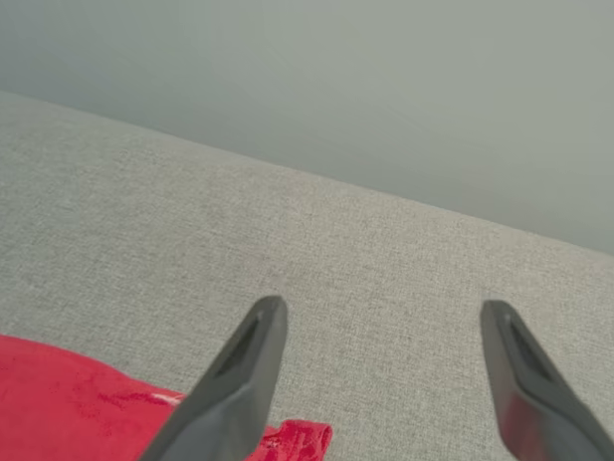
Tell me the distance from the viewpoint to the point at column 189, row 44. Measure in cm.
56.5 centimeters

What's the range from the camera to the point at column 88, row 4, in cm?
57.7 centimeters

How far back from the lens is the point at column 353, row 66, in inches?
20.2 inches

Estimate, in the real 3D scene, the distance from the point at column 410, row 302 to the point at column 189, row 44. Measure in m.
0.409 meters

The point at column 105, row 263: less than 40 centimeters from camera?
yep

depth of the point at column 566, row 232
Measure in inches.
21.8 inches

